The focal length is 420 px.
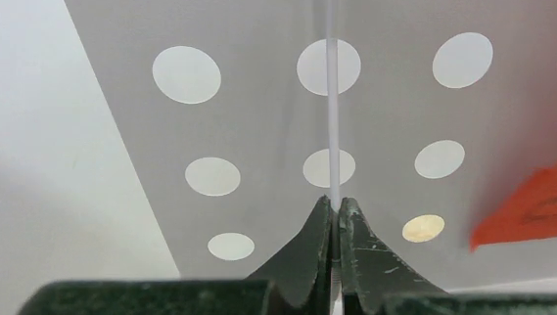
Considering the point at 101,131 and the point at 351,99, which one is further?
the point at 101,131

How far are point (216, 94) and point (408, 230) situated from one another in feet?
0.324

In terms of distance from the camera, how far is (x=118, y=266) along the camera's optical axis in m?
0.744

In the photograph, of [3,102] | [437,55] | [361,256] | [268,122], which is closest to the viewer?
[361,256]

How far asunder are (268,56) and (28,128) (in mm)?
522

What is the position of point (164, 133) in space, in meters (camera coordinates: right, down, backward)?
(-0.040, -0.009, -0.159)

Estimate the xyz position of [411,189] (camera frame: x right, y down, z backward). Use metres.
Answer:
(0.054, 0.013, -0.166)

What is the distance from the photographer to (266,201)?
0.569ft

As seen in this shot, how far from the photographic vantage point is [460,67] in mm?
134

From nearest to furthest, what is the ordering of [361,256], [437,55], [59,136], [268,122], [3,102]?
[361,256]
[437,55]
[268,122]
[3,102]
[59,136]

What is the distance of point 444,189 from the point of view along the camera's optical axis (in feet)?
0.543

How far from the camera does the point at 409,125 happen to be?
0.148 meters

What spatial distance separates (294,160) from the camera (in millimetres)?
161

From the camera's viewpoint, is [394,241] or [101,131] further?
[101,131]

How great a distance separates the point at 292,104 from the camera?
0.147m

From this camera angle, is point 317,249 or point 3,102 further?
point 3,102

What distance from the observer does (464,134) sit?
149mm

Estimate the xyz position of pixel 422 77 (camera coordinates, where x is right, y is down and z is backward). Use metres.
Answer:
(0.048, -0.027, -0.137)

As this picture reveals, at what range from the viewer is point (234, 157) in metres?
0.163

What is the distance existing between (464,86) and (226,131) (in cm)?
8.5

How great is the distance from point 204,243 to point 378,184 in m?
0.080

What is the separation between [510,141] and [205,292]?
14.9cm

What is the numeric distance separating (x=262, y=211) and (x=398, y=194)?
0.184 ft
